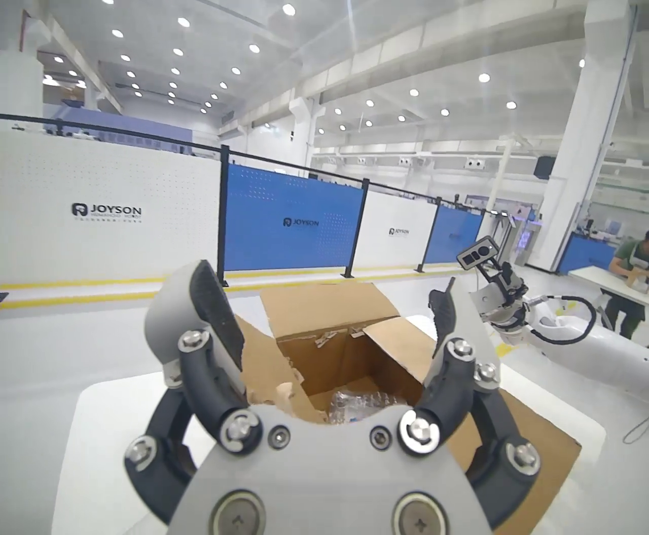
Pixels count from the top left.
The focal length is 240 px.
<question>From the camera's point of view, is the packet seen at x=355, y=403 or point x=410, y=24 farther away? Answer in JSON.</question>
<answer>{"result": "point x=410, y=24"}</answer>
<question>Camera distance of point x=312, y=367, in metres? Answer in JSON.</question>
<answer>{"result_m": 0.459}</answer>
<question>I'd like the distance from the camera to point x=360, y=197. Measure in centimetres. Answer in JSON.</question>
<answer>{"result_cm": 268.0}</answer>
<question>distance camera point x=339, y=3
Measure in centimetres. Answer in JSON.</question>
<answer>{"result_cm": 407.5}</answer>
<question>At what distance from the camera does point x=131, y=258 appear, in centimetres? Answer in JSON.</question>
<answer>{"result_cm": 180.7}</answer>
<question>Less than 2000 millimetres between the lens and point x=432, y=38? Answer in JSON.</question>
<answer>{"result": false}</answer>
